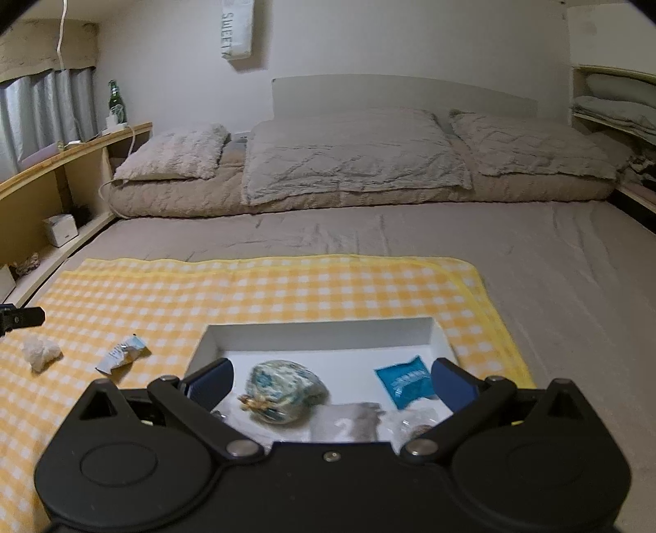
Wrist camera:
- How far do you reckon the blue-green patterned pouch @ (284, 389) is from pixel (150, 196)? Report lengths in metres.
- 0.878m.
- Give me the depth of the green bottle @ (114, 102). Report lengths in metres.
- 0.897m.
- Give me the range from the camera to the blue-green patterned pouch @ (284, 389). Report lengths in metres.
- 0.319m.
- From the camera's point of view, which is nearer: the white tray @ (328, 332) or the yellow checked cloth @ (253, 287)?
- The white tray.
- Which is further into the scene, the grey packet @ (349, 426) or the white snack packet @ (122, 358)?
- The white snack packet.
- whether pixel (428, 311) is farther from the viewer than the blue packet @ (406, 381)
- Yes.
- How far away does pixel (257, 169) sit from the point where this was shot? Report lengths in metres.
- 0.868m.
